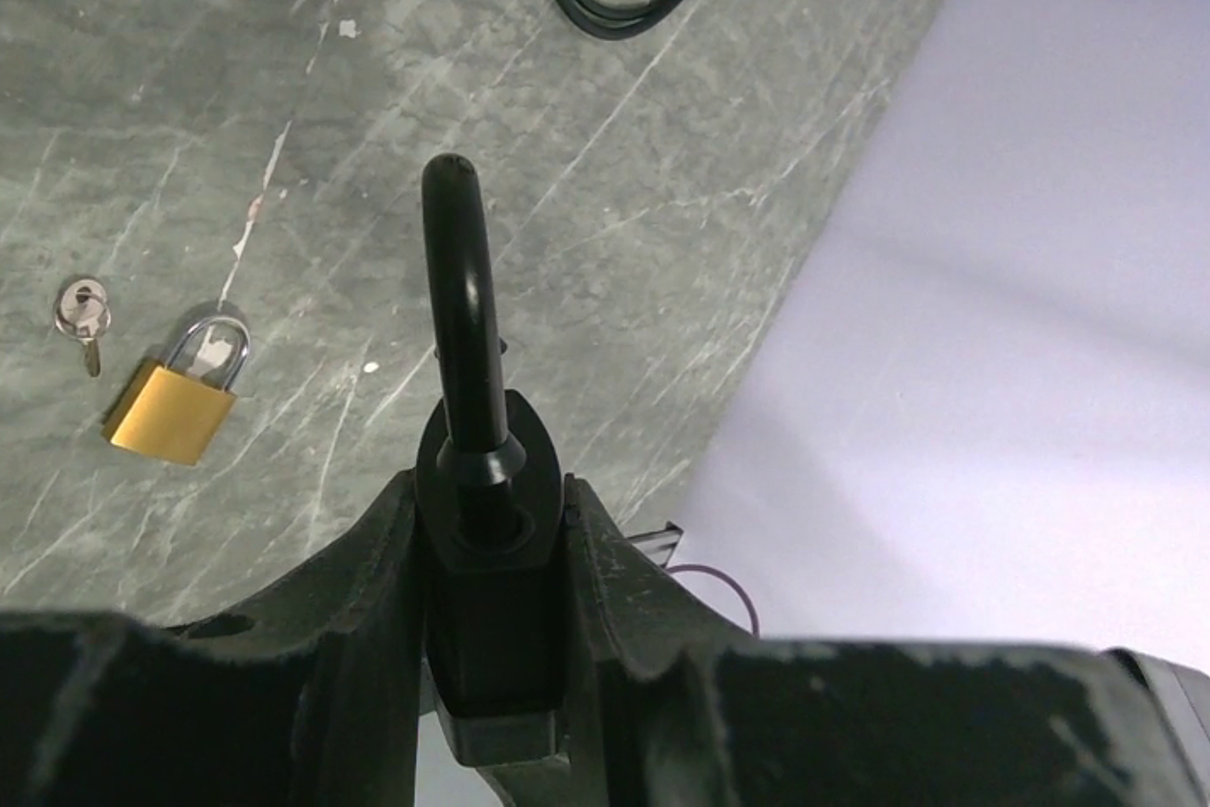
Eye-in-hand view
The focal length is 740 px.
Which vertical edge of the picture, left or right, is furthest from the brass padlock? Right
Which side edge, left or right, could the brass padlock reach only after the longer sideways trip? Right
